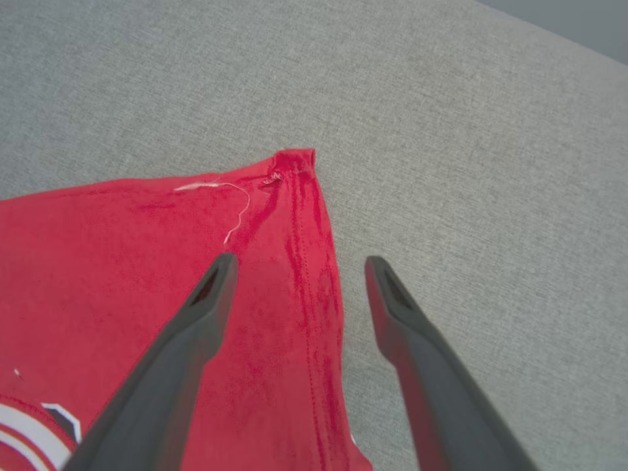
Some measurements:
Operator: Could you figure out which of the surface at (411, 70) and the surface at (40, 357) is farther away?
Robot: the surface at (411, 70)
Operator: Could you figure out which of the surface at (616, 112) and the surface at (75, 147) is farther away?
Robot: the surface at (616, 112)
Operator: What's the distance from my viewpoint to the surface at (165, 89)?
Robot: 7.5 inches
Operator: If you stretched a string from the surface at (165, 89) straight to the surface at (40, 357), how long would it be?
Robot: 6.8 inches
Operator: Need depth of the surface at (582, 194) from the camera.
Robot: 8.1 inches
Operator: Camera distance of the surface at (611, 243)?
Robot: 8.0 inches
Operator: Between the surface at (616, 112) and the surface at (582, 194), what's the distance?
Robot: 2.5 inches
